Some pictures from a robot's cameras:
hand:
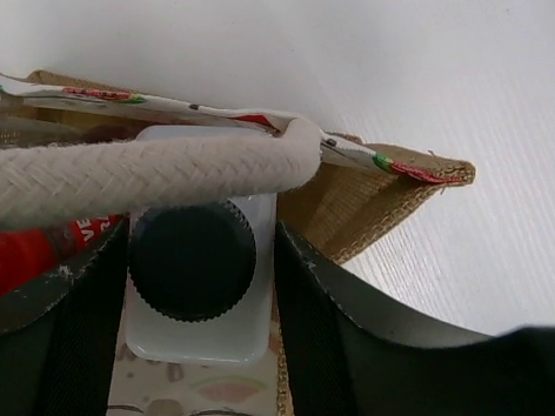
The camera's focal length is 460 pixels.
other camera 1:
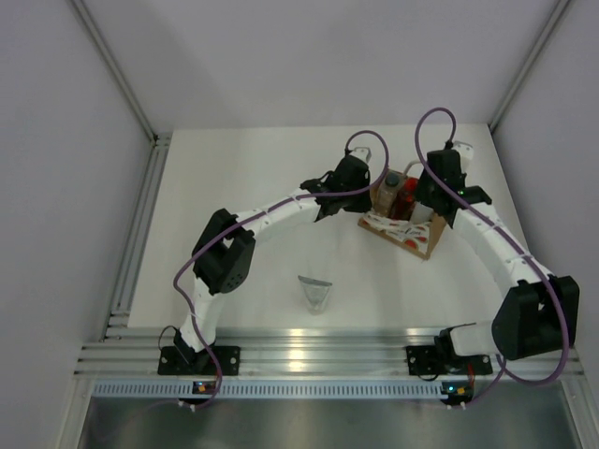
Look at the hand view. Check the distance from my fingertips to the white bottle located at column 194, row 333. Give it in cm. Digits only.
3.2
